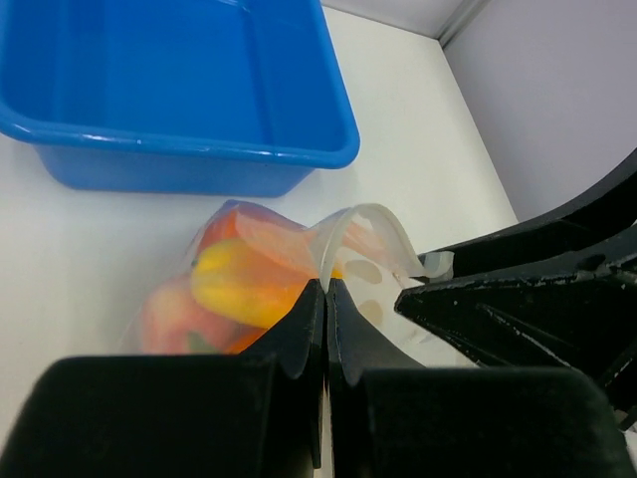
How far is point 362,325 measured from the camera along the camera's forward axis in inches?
3.84

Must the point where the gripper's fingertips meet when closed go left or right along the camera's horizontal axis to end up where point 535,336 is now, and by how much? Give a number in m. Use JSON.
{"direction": "right", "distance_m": 0.083}

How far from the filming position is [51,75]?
14.77 inches

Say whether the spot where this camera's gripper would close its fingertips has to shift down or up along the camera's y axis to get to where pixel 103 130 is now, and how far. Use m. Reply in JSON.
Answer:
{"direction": "up", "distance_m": 0.098}

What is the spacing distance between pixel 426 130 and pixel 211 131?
37.8 centimetres

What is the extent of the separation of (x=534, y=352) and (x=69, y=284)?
36.0 cm

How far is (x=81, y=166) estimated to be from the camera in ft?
1.08

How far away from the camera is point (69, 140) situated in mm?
269

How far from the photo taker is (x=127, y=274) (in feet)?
1.19

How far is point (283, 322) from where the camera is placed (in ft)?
0.33

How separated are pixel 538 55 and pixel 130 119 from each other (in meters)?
0.67

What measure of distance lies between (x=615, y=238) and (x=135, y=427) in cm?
15.7

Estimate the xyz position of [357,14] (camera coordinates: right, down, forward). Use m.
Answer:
(0.066, -0.433, 0.742)

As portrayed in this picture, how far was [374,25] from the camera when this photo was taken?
0.74m

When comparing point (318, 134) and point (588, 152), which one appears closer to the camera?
point (318, 134)

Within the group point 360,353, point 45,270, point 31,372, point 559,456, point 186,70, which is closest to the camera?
point 559,456

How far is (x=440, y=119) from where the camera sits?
706mm

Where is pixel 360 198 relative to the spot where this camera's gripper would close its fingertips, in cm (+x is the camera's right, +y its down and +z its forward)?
(5.0, -7.6, 38.7)

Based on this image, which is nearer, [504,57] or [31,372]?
[31,372]

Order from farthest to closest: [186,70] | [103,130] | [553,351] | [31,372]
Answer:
[186,70] > [31,372] > [103,130] > [553,351]

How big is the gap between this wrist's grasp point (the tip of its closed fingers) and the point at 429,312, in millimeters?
53

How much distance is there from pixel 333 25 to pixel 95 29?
1.279 feet

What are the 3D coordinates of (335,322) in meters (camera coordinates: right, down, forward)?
(0.003, 0.021, 0.100)

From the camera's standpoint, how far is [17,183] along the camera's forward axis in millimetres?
354

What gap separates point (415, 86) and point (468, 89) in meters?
0.16

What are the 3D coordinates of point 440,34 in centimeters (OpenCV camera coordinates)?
(25.6, -45.0, 84.6)

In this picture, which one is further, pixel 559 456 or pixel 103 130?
pixel 103 130
